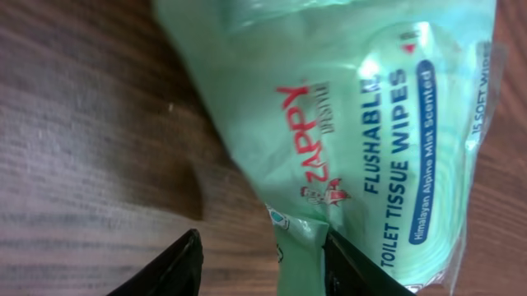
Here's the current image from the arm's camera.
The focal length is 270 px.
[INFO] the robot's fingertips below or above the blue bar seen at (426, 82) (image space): below
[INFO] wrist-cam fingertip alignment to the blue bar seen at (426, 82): 49 mm right, then 56 mm up
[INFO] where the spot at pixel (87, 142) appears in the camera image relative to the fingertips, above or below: above
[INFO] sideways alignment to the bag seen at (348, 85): 25 mm right
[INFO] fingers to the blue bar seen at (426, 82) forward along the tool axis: 7 mm
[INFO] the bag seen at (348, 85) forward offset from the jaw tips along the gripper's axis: 6 mm
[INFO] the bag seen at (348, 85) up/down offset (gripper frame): 55 mm up
